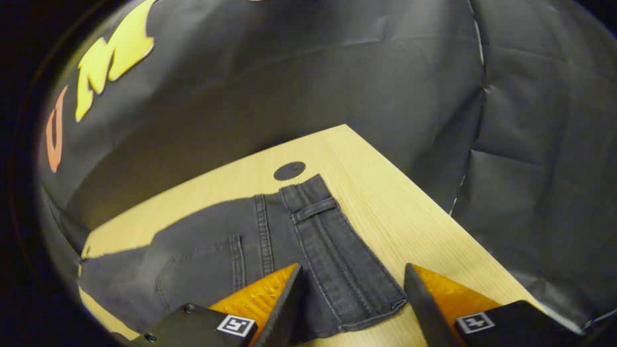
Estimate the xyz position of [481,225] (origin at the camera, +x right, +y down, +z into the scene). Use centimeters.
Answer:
(56.0, 19.2, 51.1)

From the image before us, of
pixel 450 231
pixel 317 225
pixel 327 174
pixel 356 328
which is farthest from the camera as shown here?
pixel 327 174

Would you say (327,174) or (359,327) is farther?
(327,174)

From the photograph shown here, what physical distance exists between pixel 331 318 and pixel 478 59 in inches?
24.09

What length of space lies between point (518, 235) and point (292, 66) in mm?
819

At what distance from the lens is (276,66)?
370mm

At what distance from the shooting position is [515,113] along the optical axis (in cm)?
30.3

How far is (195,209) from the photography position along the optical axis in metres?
0.321

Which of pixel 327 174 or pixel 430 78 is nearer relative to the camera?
pixel 327 174

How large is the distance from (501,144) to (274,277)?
23.08 inches

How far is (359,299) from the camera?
11.9 centimetres

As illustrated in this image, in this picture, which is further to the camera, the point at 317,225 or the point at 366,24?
the point at 366,24

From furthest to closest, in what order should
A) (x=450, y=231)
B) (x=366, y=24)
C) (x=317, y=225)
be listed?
(x=366, y=24)
(x=317, y=225)
(x=450, y=231)

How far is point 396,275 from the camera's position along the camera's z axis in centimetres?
12.9

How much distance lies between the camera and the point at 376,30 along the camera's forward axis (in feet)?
1.111

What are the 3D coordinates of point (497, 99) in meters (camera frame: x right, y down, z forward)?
(0.436, -0.218, 0.332)

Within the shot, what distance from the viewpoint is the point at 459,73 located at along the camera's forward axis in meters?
0.346

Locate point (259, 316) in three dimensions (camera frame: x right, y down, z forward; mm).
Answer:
(-29, 77, 81)

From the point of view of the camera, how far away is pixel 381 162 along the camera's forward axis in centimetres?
26.7

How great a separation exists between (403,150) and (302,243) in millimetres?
370

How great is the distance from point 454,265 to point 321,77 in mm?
420

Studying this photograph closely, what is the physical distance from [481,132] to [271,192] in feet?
1.742

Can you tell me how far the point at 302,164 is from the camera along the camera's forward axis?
1.081 ft
